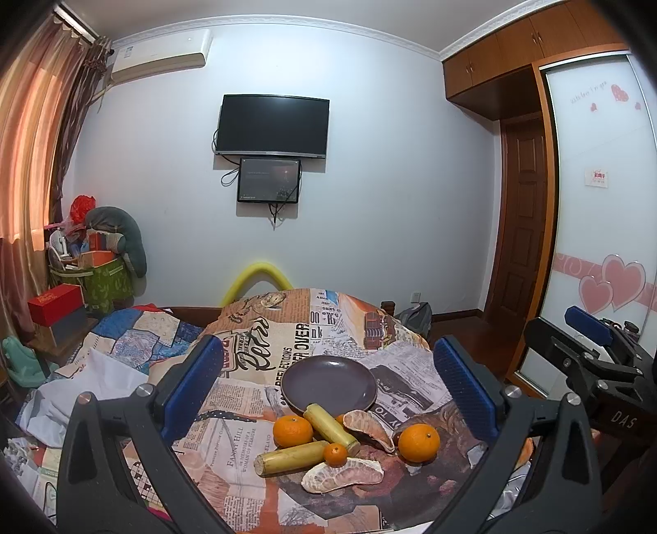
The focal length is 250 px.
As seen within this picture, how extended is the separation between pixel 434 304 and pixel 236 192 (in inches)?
73.75

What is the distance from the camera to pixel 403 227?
6.151 ft

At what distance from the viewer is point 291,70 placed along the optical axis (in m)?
1.402

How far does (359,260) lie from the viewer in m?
1.851

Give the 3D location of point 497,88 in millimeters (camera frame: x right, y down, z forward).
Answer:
(1263, -1324, 1215)

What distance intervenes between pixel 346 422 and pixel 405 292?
179.9 centimetres

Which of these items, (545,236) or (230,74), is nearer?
(545,236)

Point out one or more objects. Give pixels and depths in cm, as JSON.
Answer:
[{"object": "mid-sized orange", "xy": [292, 431], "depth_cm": 31.3}, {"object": "peeled citrus segment", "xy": [343, 474], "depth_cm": 25.4}, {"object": "newspaper-print cloth", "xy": [263, 353], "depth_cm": 62.5}, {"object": "empty purple plate", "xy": [328, 384], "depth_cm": 48.8}, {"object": "small orange", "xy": [335, 454], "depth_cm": 26.8}, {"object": "large orange", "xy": [418, 443], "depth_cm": 28.1}]

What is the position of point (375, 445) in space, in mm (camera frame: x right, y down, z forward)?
(75, 290, 325)

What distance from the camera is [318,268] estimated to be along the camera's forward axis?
5.877 feet

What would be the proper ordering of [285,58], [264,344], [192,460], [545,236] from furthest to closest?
1. [285,58]
2. [545,236]
3. [264,344]
4. [192,460]

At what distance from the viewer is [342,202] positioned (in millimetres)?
1718

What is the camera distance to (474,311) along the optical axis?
228.1 cm

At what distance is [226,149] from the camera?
138.9cm

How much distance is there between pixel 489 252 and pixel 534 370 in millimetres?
1397

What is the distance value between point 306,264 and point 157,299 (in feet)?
3.787

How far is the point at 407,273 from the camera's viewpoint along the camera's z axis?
198.3 cm

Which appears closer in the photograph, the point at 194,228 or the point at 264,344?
the point at 264,344
